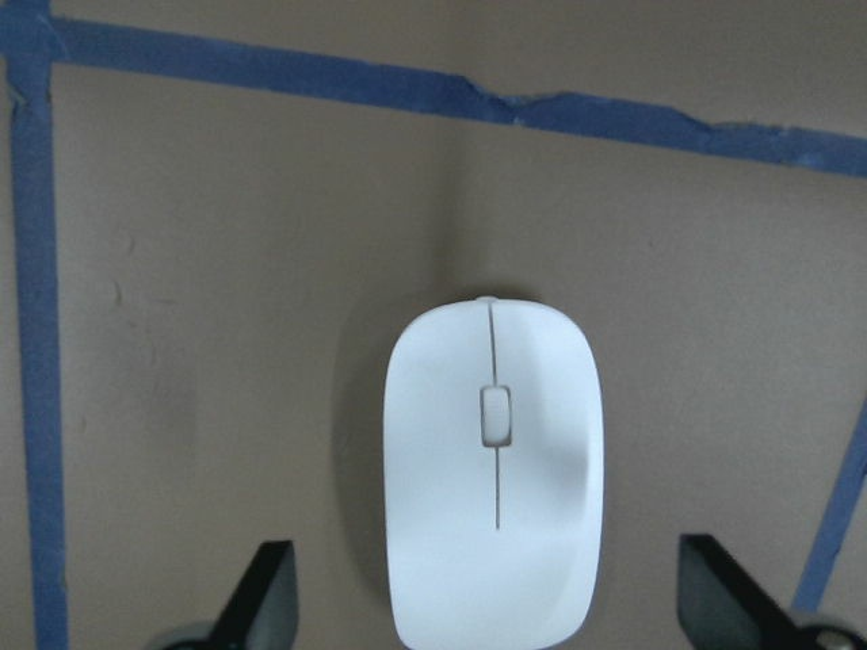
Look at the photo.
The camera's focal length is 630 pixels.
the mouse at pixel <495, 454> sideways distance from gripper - 3 mm to the right
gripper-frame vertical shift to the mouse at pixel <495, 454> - 26 mm up
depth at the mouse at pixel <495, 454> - 160 mm
